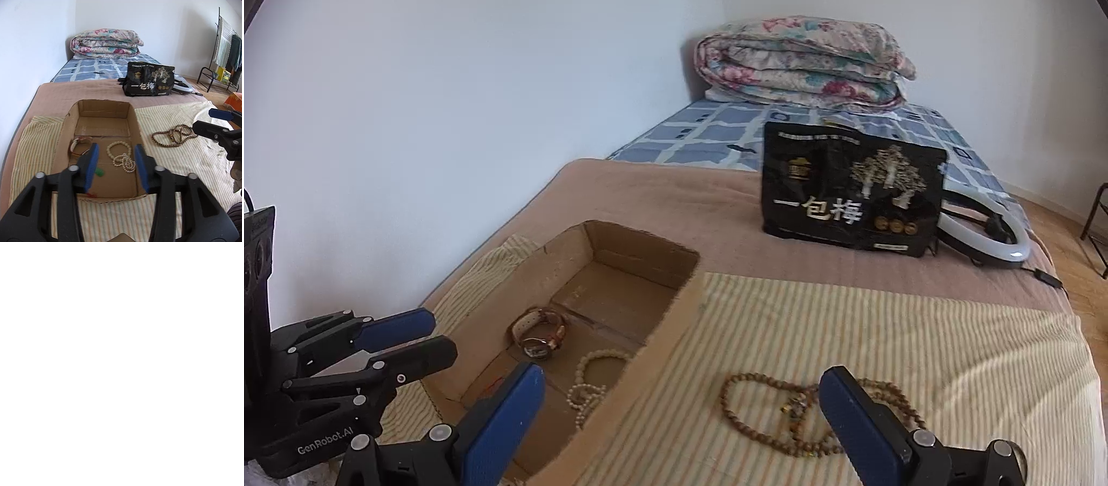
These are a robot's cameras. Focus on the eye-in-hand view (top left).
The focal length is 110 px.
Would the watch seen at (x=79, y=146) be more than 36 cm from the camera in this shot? no
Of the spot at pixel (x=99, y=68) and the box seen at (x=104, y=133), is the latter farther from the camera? no
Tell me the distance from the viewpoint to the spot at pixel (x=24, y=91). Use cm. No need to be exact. 34
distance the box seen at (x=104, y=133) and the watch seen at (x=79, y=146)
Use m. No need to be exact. 0.08
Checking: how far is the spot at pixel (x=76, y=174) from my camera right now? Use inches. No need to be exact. 3
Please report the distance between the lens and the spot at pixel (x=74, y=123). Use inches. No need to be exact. 12
